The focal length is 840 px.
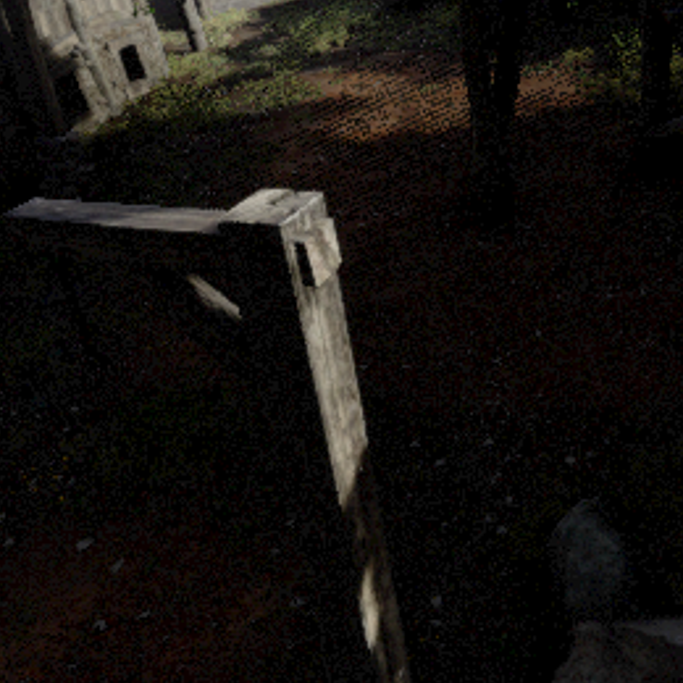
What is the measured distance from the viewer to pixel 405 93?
17.6m

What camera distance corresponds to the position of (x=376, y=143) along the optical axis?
15.8m

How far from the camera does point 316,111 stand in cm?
1757

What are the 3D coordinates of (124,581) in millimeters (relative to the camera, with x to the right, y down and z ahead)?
(-1877, 2044, 8551)

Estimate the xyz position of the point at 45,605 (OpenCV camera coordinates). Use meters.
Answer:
(-2.49, 2.16, 8.37)

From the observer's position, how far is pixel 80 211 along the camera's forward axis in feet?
12.3

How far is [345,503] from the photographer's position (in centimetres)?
377

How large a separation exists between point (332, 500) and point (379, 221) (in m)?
9.87

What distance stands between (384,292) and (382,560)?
7.62m

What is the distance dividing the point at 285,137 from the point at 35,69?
15.4 feet

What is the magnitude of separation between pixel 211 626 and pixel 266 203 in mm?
5587

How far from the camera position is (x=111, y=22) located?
19081 millimetres

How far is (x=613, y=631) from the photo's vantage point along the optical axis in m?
6.56

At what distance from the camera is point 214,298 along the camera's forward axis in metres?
3.71

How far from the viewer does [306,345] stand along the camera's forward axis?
3.31 metres

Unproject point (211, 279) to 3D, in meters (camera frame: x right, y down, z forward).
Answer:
(-1.83, -1.02, 12.72)
